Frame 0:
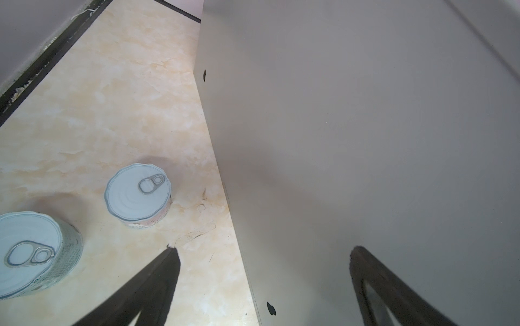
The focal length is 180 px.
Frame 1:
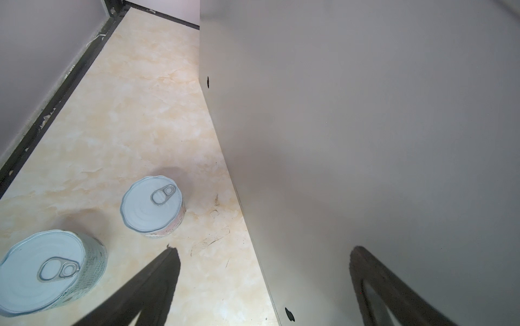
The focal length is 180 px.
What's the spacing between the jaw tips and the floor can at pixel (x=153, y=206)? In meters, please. 0.214 meters
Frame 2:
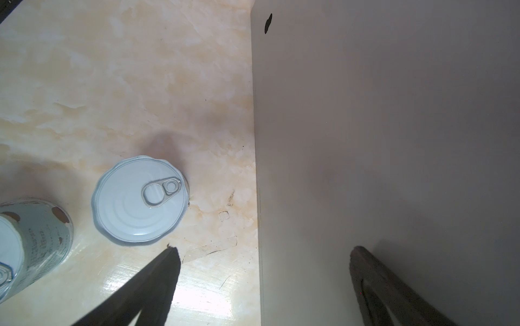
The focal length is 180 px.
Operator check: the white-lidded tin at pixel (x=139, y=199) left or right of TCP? Left
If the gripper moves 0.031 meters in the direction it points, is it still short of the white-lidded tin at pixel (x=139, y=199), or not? Yes
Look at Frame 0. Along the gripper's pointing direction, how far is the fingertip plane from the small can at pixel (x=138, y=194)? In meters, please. 0.131 meters
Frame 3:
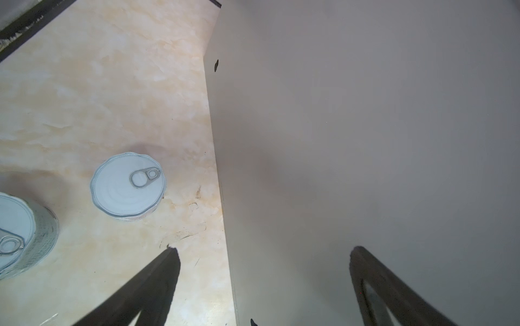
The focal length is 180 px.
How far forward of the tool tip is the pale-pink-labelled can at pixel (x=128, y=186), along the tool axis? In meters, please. 0.118 meters
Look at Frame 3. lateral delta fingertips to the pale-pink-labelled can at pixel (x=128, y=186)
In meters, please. 0.158 meters left
